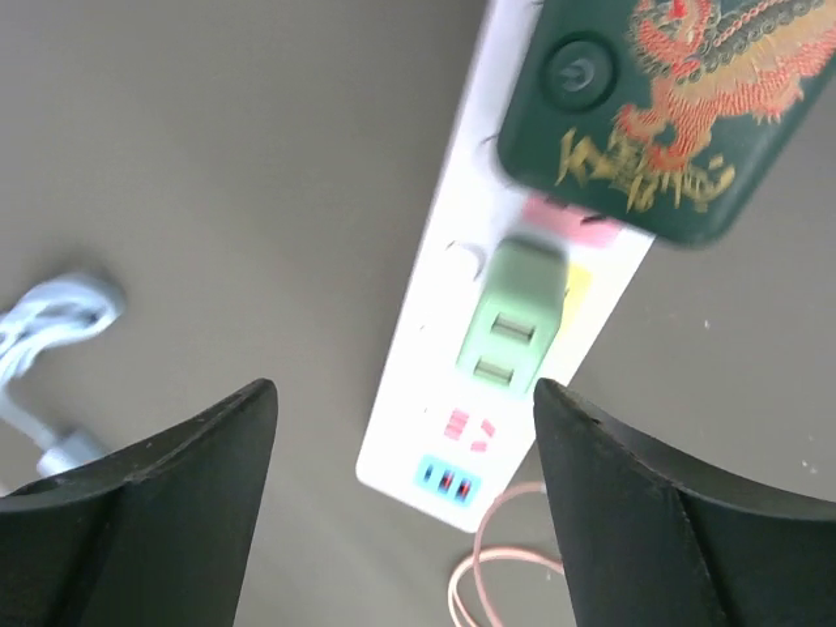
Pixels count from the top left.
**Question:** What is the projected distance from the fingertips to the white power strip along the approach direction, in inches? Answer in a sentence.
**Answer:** It's 1.6 inches.

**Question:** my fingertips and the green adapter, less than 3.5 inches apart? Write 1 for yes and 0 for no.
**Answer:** 1

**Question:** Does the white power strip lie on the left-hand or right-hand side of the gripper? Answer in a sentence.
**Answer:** That's right.

